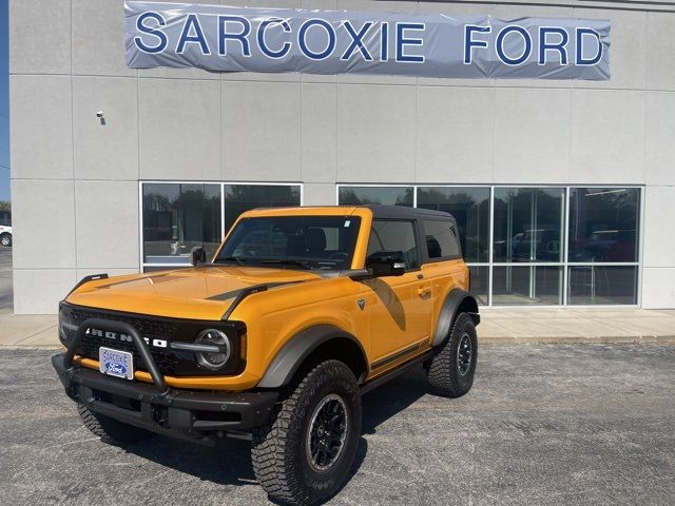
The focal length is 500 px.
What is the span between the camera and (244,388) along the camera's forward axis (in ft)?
9.42

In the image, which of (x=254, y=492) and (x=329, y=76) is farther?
(x=329, y=76)

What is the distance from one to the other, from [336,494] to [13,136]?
1021cm

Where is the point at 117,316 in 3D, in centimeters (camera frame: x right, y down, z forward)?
(-137, 40, 312)

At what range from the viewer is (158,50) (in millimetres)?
10312

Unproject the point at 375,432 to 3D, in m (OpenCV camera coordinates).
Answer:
(0.34, 1.61, 4.46)

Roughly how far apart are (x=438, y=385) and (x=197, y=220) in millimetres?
6970

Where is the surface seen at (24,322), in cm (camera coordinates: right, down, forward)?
(-600, 132, 956)

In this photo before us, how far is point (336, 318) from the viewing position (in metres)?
3.50

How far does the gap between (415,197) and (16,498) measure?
9.00 meters

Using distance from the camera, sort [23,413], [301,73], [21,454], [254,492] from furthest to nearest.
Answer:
[301,73] > [23,413] > [21,454] > [254,492]

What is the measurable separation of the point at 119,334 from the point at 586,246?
11.0 m

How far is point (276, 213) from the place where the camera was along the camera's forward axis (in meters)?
4.73

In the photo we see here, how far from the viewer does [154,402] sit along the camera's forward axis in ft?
9.33

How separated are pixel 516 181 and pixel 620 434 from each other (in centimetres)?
757

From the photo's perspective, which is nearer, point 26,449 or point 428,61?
point 26,449

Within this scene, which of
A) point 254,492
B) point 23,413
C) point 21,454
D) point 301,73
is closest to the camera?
point 254,492

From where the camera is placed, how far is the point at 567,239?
11445 millimetres

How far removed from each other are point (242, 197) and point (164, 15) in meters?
4.10

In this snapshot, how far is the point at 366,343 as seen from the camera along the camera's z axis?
12.6 ft

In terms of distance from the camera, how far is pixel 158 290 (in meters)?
3.34

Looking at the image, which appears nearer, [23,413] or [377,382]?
[377,382]

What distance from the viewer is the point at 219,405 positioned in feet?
9.04
